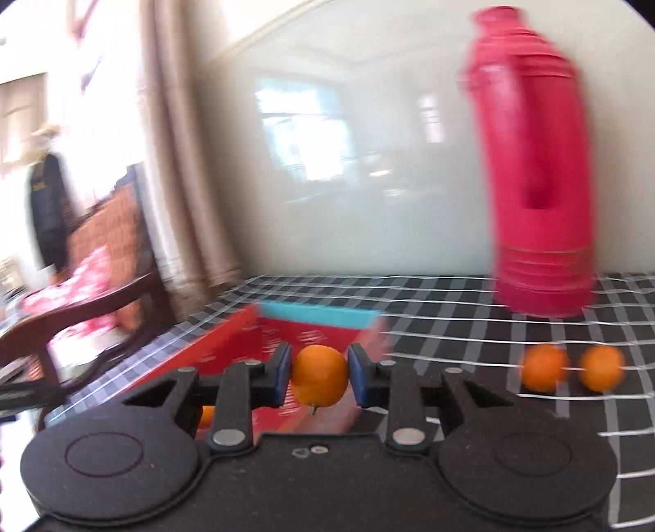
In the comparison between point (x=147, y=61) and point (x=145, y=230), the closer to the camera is point (x=147, y=61).
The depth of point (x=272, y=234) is 65.2 centimeters.
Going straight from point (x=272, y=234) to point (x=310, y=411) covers 51.7 centimeters.
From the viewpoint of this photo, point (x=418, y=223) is 46.6 centimeters away.
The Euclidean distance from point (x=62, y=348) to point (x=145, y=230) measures 48.6 centimeters.
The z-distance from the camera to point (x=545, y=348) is 18.6 centimeters.
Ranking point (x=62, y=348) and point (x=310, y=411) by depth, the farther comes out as point (x=62, y=348).
